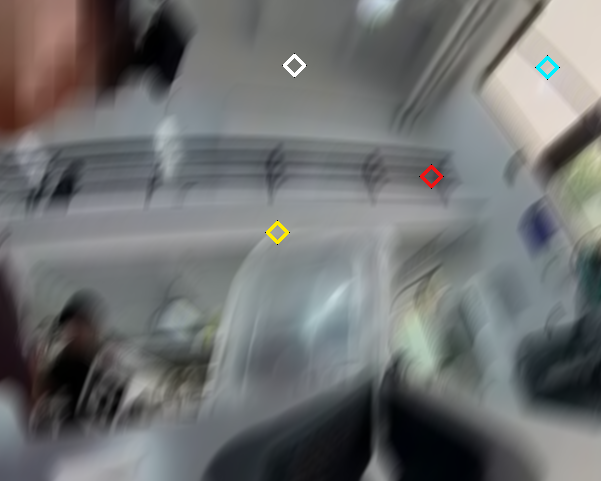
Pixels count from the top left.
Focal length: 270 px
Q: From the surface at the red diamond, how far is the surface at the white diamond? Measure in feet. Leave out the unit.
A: 9.4
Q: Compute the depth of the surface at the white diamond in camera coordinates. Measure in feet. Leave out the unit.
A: 13.4
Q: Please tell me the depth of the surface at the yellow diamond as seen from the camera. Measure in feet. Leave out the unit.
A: 8.2
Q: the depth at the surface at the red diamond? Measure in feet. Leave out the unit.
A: 11.7
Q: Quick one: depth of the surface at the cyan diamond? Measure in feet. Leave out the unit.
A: 6.6
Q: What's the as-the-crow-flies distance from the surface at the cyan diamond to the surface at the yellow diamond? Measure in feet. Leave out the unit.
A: 12.2
